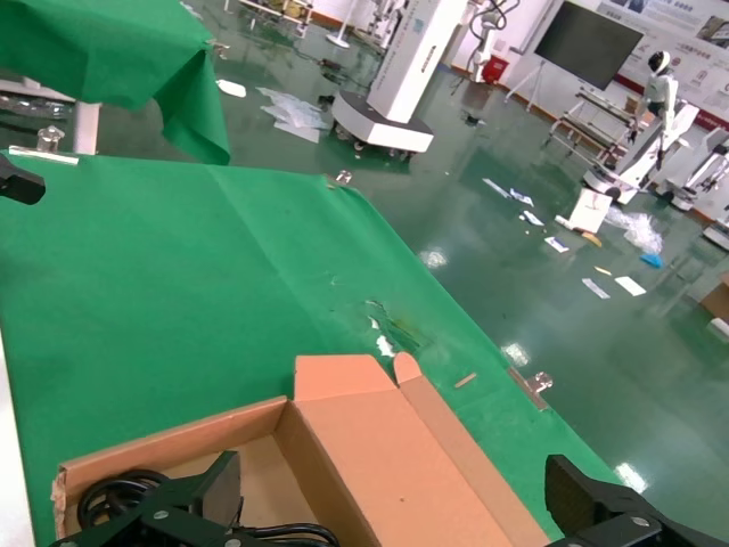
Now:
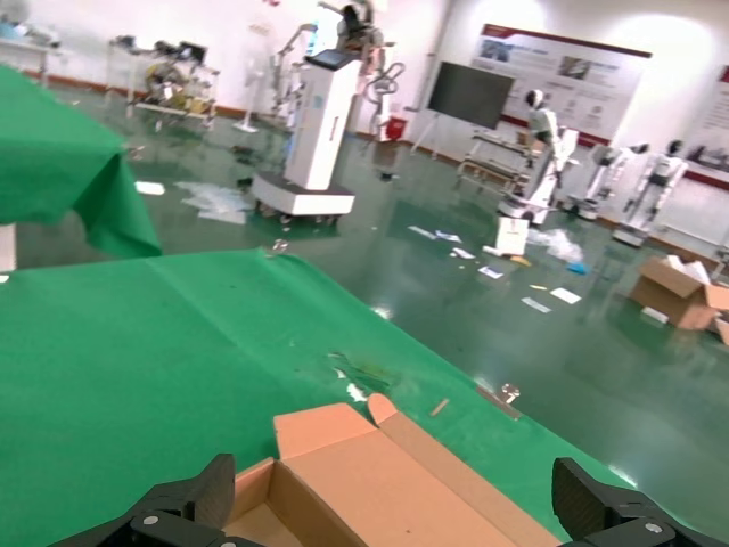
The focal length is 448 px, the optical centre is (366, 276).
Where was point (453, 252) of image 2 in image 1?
[523, 215]
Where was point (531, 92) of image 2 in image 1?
[658, 54]
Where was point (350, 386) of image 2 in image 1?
[380, 339]
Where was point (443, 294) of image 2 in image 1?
[501, 256]
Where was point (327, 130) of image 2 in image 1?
[421, 59]
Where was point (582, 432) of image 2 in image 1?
[607, 427]
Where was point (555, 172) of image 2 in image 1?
[658, 151]
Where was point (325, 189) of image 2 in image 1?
[405, 123]
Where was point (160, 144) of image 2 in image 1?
[250, 43]
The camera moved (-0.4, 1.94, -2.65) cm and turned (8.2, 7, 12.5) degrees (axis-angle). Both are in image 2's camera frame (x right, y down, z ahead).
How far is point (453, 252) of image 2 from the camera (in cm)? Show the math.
Match in image 1: (523, 215)
Lens distortion: small
Without the rotation = (523, 215) rotated by (-8.2, -7, -12.5) degrees = (453, 255)
Shift in y = 255 - 252 = 3 px, too small to triangulate
Estimated depth: about 370.1 cm
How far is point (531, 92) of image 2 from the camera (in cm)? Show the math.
Match in image 1: (658, 54)
Lens distortion: small
Without the rotation = (658, 54) rotated by (-8.2, -7, -12.5) degrees = (530, 95)
Shift in y = 95 - 92 = 3 px, too small to triangulate
Estimated depth: about 497.1 cm
